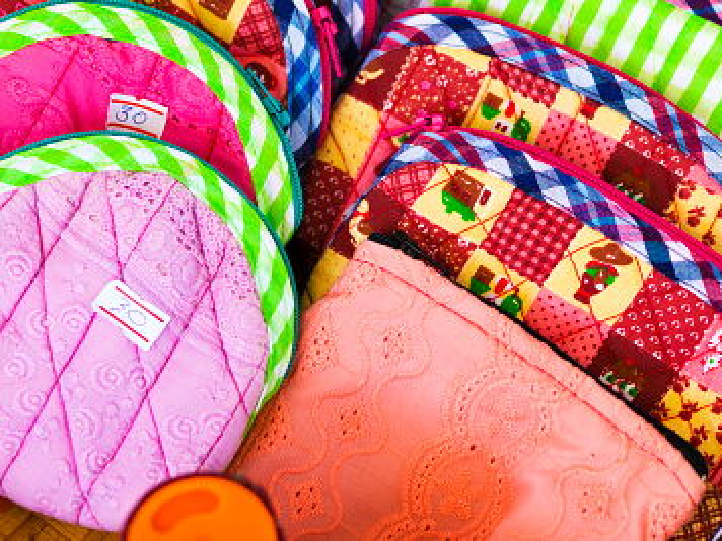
how far the colorful quilted purse at (544, 120) from the white price tag at (130, 313)
Roughly is fine.

Approximately 15 cm

Length of the white price tag at (130, 313) (longest side)? Roughly is fine.

Approximately 2 cm

Estimate the camera's range to the white price tag at (130, 313). Roughly is fine.

Approximately 40 cm

